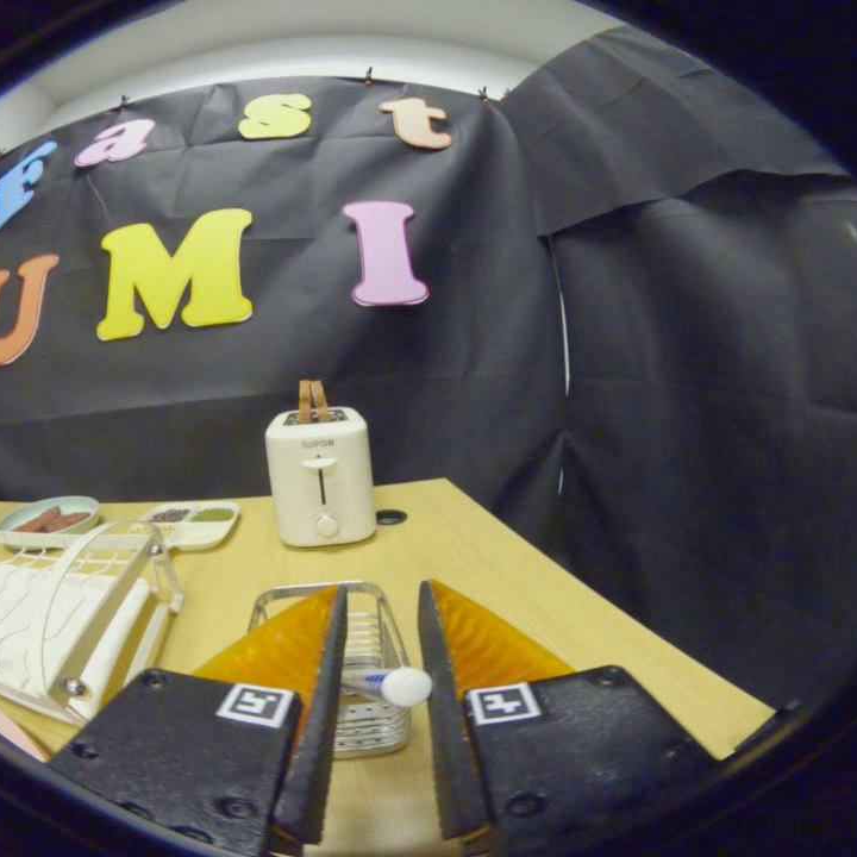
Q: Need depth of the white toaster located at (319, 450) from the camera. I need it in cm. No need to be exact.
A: Approximately 43 centimetres.
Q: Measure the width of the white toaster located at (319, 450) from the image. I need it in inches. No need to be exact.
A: roughly 5 inches
